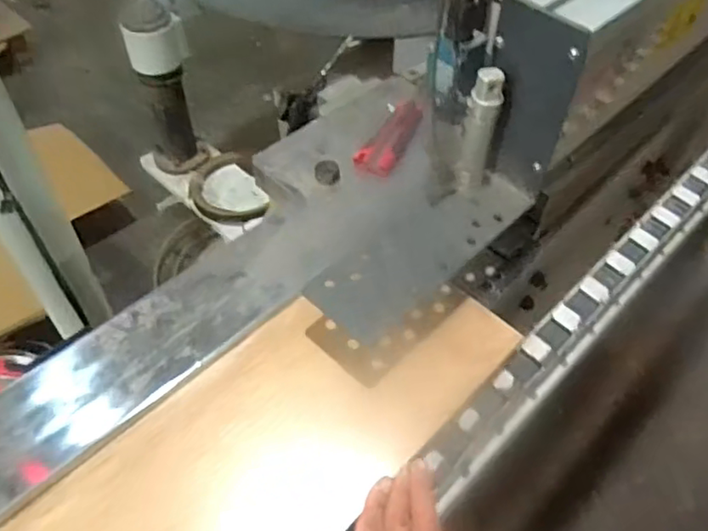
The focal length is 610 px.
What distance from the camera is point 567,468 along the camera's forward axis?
1.427 metres

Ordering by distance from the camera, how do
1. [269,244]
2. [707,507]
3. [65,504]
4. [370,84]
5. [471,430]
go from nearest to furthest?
[65,504], [471,430], [269,244], [370,84], [707,507]

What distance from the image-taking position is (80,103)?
226.3 cm

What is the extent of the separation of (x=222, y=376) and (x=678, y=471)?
1.357 metres

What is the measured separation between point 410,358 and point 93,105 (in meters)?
2.138

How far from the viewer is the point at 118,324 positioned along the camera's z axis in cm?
54.7

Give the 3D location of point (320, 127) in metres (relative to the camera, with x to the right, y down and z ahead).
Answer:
(-0.036, -0.154, 0.687)

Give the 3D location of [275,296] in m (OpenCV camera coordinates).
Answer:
(-0.069, 0.028, 0.549)

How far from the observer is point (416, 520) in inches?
17.22

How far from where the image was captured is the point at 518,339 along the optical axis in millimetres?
534

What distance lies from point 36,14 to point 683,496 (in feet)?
7.906

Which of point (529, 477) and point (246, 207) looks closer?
point (246, 207)

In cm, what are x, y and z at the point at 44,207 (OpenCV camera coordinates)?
(-28.4, -5.4, 58.6)

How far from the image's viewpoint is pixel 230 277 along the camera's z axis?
0.565 m

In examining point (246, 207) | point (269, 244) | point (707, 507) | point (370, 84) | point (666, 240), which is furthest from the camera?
point (707, 507)

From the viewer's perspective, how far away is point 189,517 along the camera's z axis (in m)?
0.463

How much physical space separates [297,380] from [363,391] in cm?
5.6

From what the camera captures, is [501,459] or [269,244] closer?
[269,244]

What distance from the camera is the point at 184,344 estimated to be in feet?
1.738

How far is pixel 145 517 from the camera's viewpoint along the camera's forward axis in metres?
0.459

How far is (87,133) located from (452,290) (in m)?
2.022

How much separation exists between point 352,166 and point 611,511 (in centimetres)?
117.8

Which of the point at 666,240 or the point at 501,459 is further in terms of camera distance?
the point at 501,459
